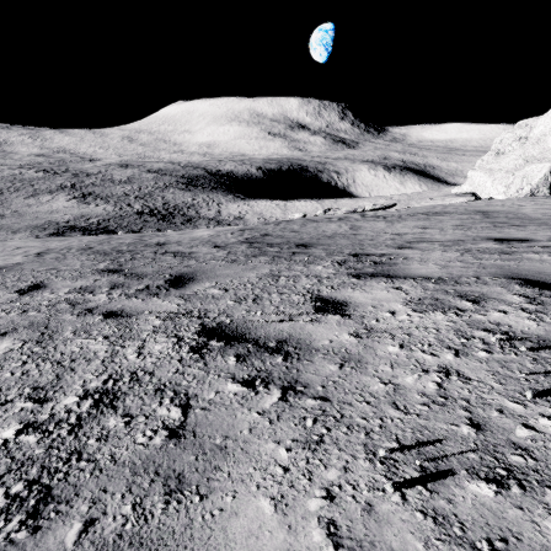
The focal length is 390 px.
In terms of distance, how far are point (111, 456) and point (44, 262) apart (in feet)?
24.7

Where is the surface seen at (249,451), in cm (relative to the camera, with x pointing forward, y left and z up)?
(171, 10, -73)

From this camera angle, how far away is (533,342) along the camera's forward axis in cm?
234

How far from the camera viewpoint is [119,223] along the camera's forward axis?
51.3 meters

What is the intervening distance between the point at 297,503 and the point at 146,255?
24.9 ft

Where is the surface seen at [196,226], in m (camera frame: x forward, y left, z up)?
(51.50, 9.76, 6.33)

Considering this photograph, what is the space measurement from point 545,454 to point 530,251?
469 cm

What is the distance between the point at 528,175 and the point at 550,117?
5.44 m

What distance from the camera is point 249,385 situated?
2280 millimetres

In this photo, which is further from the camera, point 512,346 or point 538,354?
point 512,346

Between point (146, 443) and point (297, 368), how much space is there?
3.02 feet

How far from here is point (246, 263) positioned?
6329 millimetres

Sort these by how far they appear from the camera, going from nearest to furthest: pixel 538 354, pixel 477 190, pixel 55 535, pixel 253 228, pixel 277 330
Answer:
pixel 55 535 < pixel 538 354 < pixel 277 330 < pixel 253 228 < pixel 477 190

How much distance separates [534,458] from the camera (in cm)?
146

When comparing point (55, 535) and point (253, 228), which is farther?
point (253, 228)

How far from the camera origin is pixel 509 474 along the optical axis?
1403 millimetres

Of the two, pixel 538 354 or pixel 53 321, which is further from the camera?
pixel 53 321

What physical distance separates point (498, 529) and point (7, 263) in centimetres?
944

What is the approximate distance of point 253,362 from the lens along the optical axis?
2578mm

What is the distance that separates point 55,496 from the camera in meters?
1.60

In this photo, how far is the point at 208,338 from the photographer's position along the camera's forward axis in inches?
120

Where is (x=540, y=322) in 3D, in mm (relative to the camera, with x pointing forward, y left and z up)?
(2585, -1872, -333)

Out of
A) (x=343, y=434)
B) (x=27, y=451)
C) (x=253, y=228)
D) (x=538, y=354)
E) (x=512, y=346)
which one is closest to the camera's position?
(x=343, y=434)
